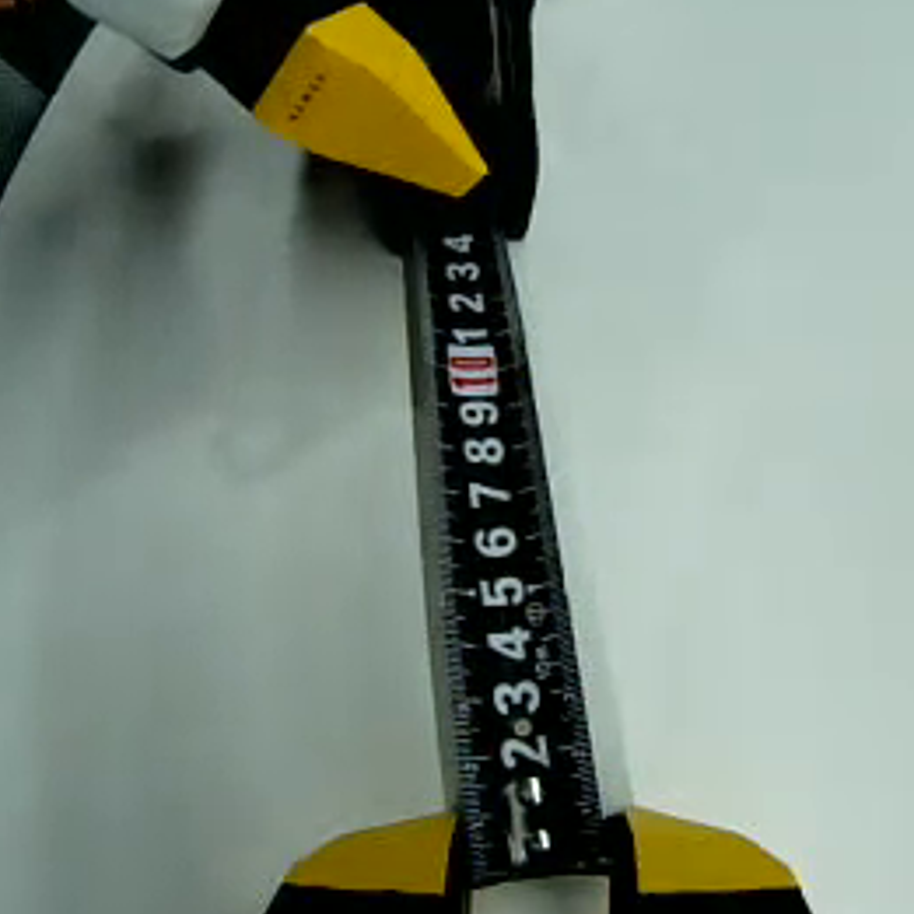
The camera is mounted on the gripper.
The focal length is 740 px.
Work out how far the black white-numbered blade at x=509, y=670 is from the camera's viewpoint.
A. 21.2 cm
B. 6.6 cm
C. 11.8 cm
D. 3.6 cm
C.

